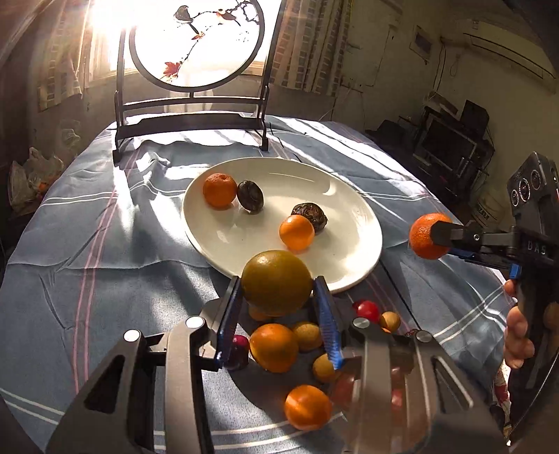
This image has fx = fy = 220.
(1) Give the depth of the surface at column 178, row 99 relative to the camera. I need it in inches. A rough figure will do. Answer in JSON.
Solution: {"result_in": 15}
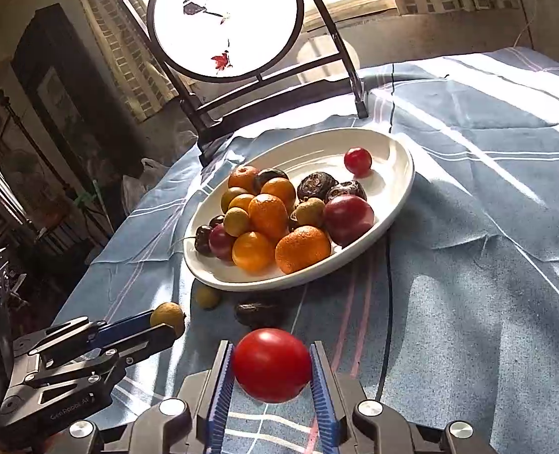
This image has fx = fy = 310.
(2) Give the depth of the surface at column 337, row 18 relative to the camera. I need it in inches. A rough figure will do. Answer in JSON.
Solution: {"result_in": 39}
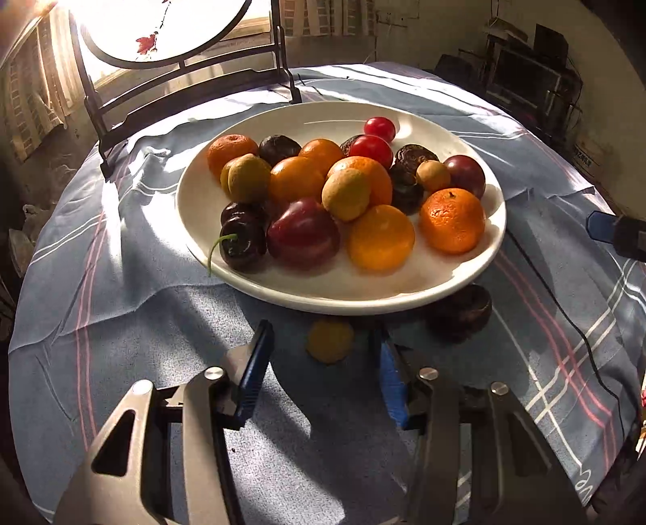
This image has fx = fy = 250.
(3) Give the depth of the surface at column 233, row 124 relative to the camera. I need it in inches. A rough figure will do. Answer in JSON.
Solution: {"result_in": 12}
